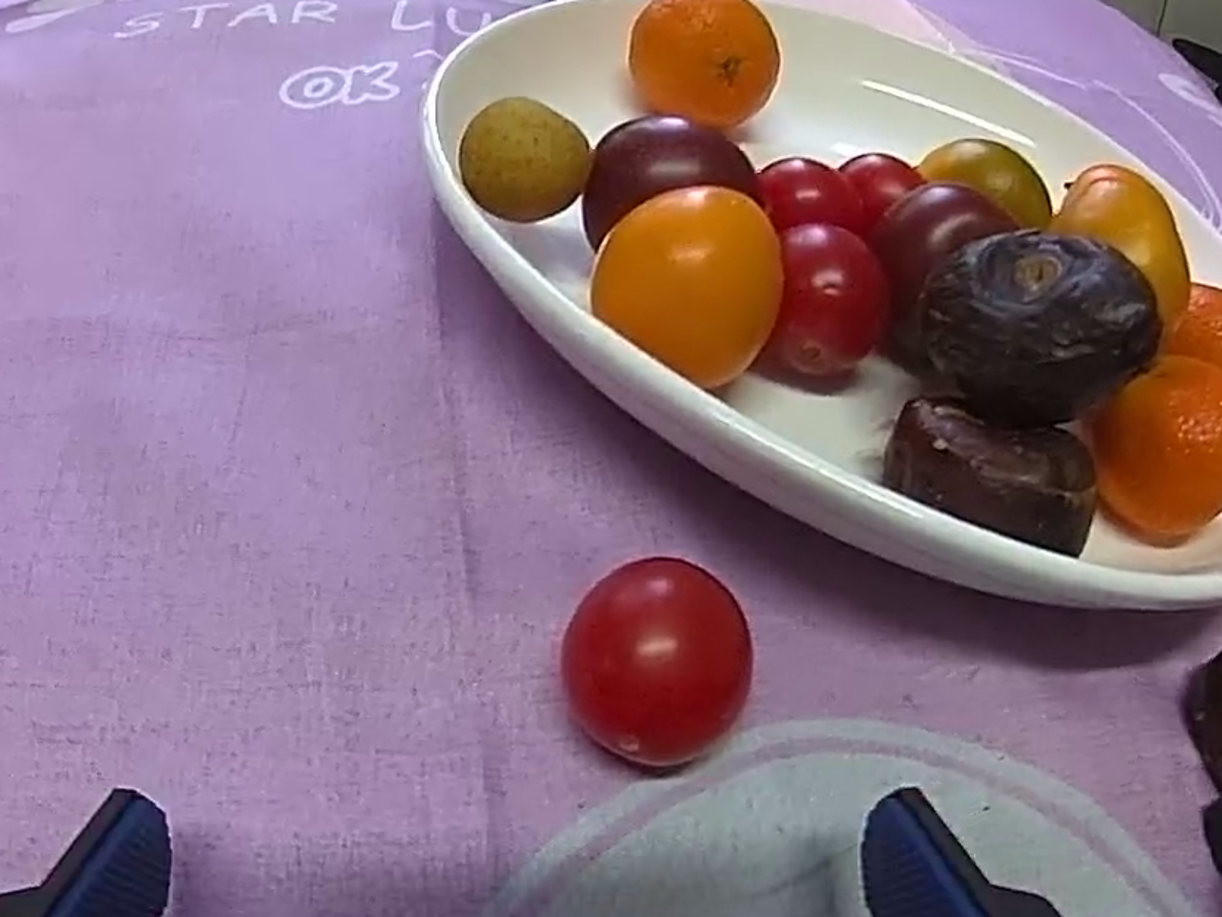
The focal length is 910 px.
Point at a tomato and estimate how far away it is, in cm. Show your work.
Location: (654, 653)
Edge pixels: (612, 753), (703, 571)
Span in the image = √((703 − 612)² + (753 − 571)²) = 203 px
Actual span ≈ 2.9 cm
Depth = focal length × actual span / span in the image = 910 × 2.9 / 203 = 13.0 cm
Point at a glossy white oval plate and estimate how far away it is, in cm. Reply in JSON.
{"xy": [859, 86], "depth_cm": 27.2}
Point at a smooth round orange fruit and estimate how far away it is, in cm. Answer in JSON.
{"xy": [687, 273], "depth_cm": 14.8}
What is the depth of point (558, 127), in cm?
16.6
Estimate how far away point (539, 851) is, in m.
0.127
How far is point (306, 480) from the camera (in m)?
0.164
